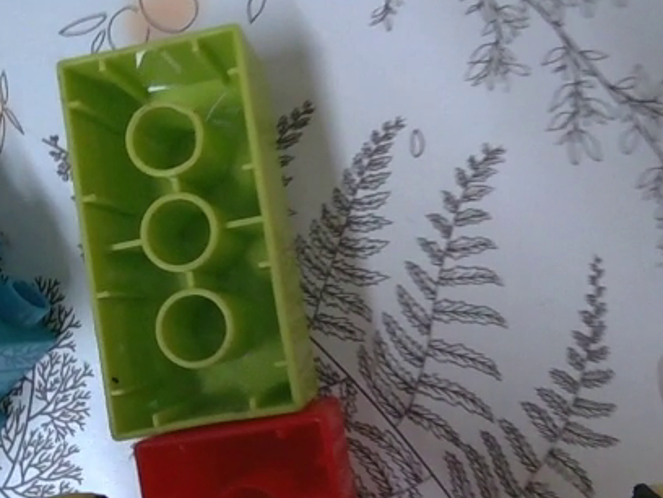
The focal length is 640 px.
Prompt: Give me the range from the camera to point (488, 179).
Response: 4.8 in

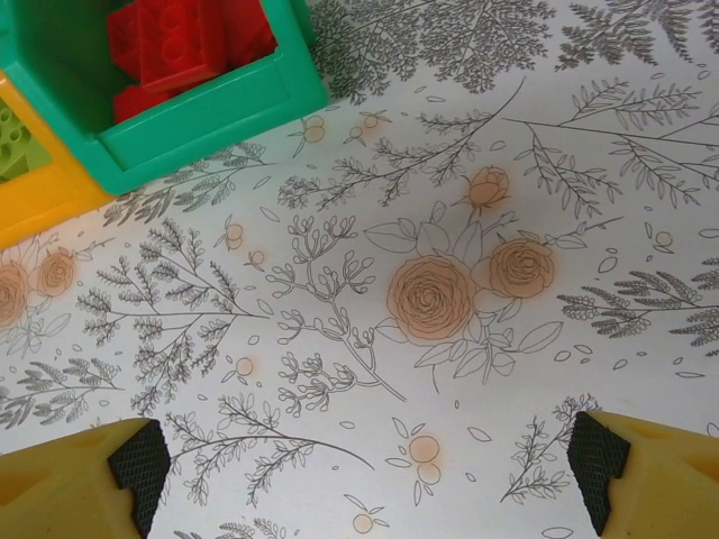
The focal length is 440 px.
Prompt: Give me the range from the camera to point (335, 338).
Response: 8.1 in

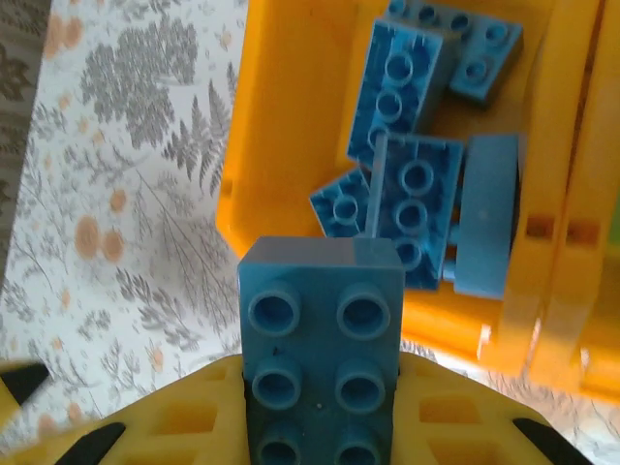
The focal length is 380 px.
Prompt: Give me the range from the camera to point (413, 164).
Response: 5.9 in

